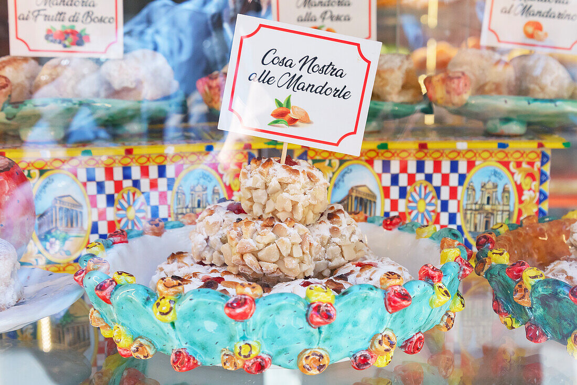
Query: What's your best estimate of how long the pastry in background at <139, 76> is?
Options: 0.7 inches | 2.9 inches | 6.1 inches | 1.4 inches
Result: 2.9 inches
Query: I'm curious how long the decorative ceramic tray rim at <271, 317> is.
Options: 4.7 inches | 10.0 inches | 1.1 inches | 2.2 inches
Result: 10.0 inches
